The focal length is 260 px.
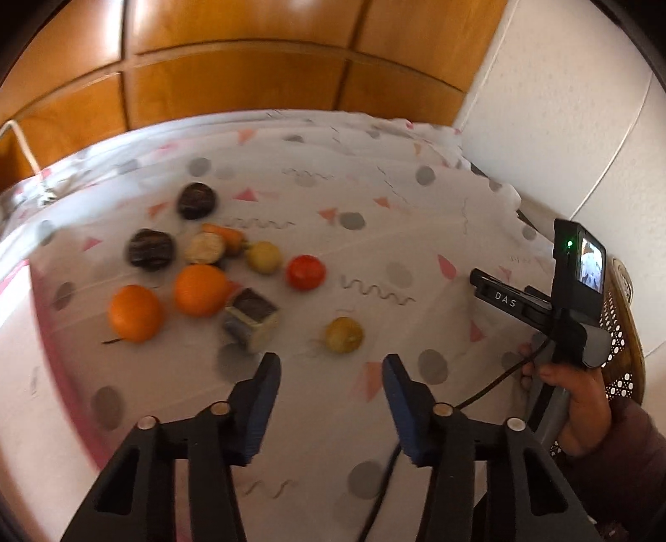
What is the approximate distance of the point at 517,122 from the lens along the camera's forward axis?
1.467 ft

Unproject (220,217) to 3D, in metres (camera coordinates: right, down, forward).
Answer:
(-0.114, -0.056, 0.241)

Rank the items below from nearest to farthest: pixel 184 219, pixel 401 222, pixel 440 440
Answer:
1. pixel 440 440
2. pixel 184 219
3. pixel 401 222

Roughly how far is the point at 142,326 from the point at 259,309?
0.08 m

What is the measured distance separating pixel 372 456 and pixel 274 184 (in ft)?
0.95

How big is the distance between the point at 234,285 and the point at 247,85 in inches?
14.36

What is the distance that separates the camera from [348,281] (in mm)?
225

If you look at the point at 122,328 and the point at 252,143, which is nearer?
the point at 122,328

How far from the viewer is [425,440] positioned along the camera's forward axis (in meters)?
0.06

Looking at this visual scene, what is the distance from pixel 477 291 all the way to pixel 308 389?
0.17 meters

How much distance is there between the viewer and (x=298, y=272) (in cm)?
19.6

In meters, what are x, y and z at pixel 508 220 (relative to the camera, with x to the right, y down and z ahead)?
(0.307, -0.095, 0.371)

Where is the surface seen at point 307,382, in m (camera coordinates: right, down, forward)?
(-0.017, 0.073, 0.160)

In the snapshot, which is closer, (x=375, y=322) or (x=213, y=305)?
(x=213, y=305)

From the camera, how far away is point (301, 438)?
0.13 metres

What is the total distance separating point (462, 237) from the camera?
1.052 ft

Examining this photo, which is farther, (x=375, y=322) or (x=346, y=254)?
(x=346, y=254)

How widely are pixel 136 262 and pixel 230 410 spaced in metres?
0.16

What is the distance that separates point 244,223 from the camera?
0.796 ft

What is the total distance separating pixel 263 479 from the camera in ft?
0.36

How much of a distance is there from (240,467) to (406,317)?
173 millimetres

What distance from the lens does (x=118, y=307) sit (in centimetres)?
12.5

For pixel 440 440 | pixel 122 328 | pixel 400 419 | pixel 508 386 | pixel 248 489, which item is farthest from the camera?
pixel 508 386
